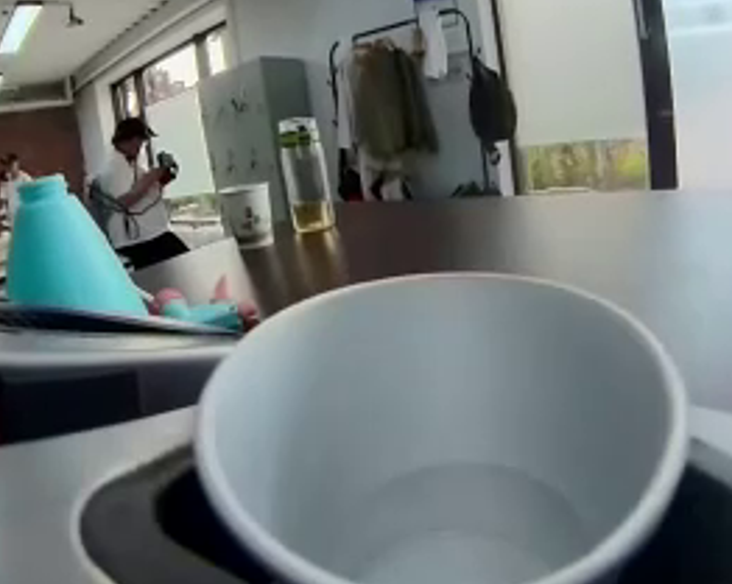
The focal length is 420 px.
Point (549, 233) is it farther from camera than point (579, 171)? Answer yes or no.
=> no
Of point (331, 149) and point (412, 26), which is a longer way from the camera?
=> point (331, 149)
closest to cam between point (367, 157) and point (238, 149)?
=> point (367, 157)
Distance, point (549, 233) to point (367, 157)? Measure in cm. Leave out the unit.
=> 214
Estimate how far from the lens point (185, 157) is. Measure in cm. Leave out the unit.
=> 474
